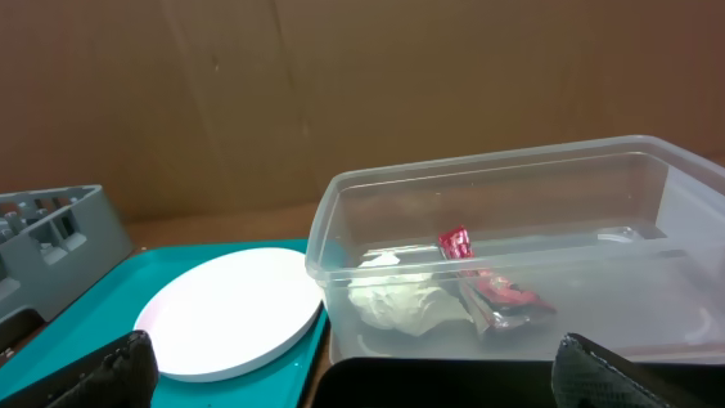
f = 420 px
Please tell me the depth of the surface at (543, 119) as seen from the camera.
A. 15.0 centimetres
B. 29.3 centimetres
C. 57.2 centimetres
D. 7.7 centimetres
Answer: C. 57.2 centimetres
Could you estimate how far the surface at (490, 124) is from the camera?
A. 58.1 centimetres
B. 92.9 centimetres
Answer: A. 58.1 centimetres
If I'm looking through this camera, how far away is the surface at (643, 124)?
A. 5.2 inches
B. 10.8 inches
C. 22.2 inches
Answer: C. 22.2 inches
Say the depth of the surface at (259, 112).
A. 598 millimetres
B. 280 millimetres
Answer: A. 598 millimetres
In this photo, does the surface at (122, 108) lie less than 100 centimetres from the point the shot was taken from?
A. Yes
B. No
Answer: A. Yes
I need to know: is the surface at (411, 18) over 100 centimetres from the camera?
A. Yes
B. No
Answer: B. No
